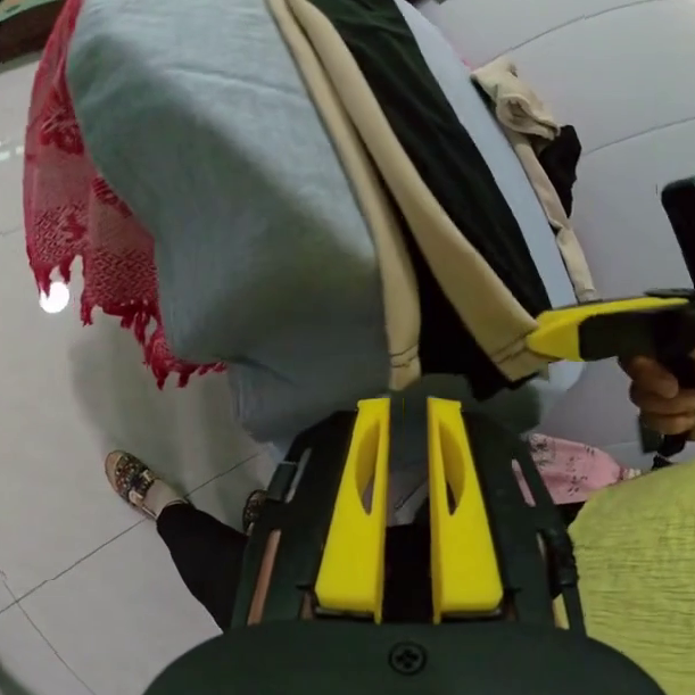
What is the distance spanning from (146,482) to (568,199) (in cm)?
134.1

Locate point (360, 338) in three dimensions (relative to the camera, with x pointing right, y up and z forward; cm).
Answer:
(1.0, 0.7, 25.4)

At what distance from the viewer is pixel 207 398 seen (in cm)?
88.8

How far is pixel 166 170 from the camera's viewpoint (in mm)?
163

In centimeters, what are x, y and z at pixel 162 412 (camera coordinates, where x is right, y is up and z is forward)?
(-51.1, -15.3, 79.8)

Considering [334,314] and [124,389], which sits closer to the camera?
[334,314]

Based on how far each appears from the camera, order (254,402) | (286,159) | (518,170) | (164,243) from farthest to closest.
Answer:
(518,170)
(254,402)
(164,243)
(286,159)

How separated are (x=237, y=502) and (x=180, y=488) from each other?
0.171 meters

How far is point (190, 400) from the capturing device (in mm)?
856

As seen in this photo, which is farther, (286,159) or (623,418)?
(623,418)

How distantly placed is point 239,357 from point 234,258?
0.487 ft

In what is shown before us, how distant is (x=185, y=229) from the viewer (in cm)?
19.3

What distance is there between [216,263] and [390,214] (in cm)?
10.9

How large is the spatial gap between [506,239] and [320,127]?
215 millimetres

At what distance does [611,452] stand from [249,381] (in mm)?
1409

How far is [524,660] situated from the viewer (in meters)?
0.030

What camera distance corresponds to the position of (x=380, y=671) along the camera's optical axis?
0.034m

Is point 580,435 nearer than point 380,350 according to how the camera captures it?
No

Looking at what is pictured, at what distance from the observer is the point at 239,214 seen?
6.73 inches

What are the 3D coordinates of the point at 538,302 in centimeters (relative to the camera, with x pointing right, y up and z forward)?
(19.4, 5.4, 29.3)

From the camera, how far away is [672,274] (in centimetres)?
74.6

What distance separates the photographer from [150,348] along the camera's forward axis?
0.324 metres

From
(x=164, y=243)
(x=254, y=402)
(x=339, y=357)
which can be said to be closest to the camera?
(x=164, y=243)
